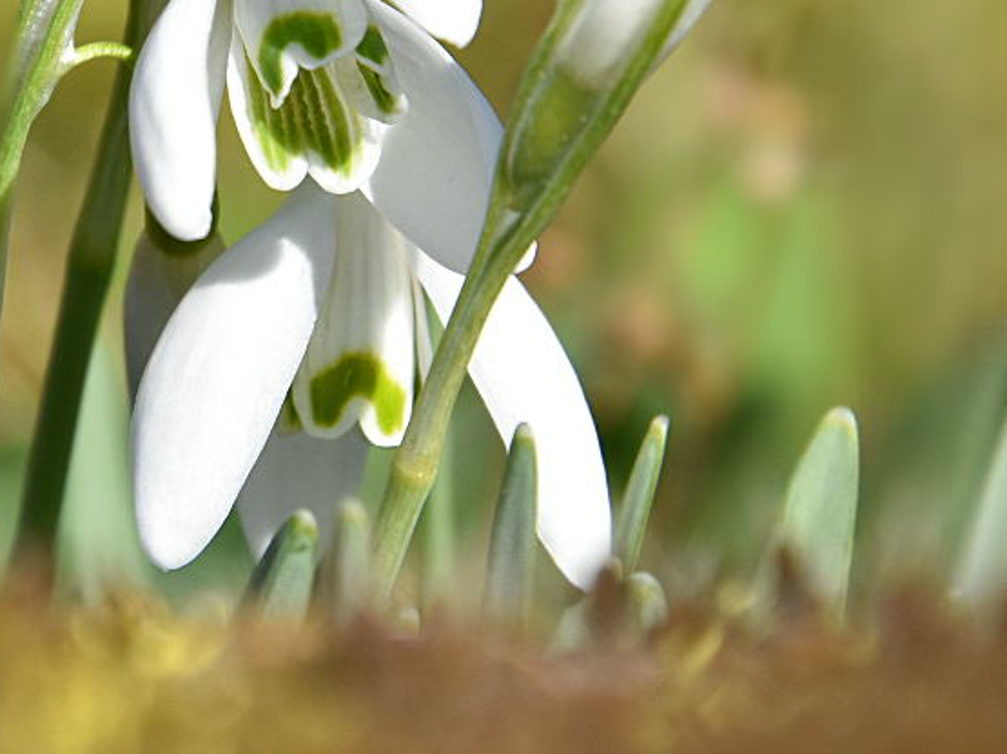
Q: what's the real distance the outer white petal located at x=224, y=377 to the flower stem located at x=80, y=310
(in millimeters)
A: 19 mm
Q: How long would the outer white petal located at x=224, y=377 be if I held it up to a ruler? (in millimeters)
A: 24 mm
Q: Depth estimate for the outer white petal located at x=224, y=377, please. (in millimeters)
A: 158 mm
Q: Where along the depth axis is the flower stem located at x=80, y=310, counting from the camera? (in millimeters)
A: 174 mm
